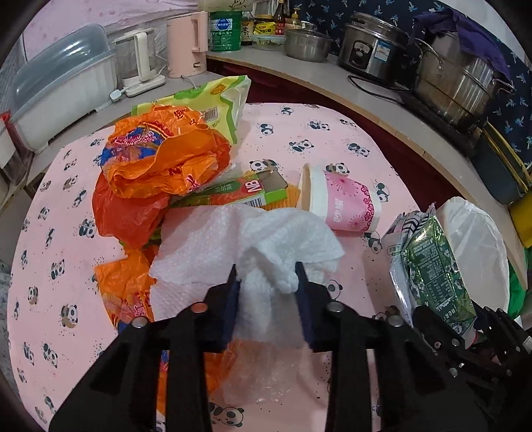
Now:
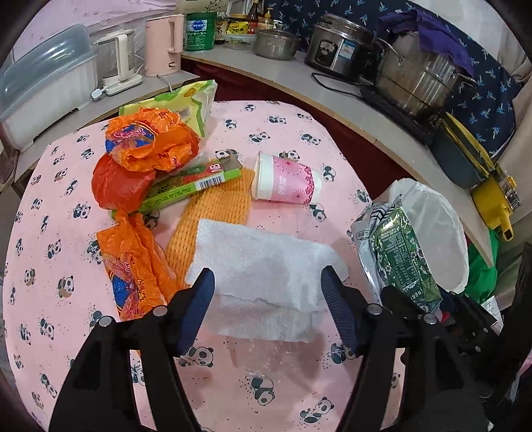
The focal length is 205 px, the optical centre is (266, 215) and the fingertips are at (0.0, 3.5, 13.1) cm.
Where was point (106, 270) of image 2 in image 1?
[109, 313]
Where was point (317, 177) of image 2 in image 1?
[375, 199]
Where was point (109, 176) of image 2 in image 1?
[108, 198]
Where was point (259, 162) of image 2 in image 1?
[308, 179]
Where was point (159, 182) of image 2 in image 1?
[179, 200]
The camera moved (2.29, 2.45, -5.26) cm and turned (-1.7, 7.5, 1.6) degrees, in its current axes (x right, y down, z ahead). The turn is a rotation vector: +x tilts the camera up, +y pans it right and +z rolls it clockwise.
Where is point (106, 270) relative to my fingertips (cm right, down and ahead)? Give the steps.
In image 1: (109, 313)
Lens distortion: too large to triangulate
Estimated depth ~ 16.6 cm
Right of the camera ~ -17.3 cm
Down from the camera ~ 5.9 cm
From the fingertips = (right, down, depth) - fingertips = (-17.3, 5.9, 16.6) - (0.0, 3.5, 13.1) = (-17.3, 2.4, 3.5) cm
Between the fingers? no
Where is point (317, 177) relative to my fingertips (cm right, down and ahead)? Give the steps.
In image 1: (375, 199)
Lens distortion: too large to triangulate
Estimated depth ~ 26.0 cm
Right of the camera ~ 6.6 cm
Down from the camera ~ -5.0 cm
From the fingertips = (right, down, depth) - fingertips = (6.6, -5.0, 26.0) - (0.0, 3.5, 13.1) = (6.6, -8.5, 12.9) cm
Between the fingers? no
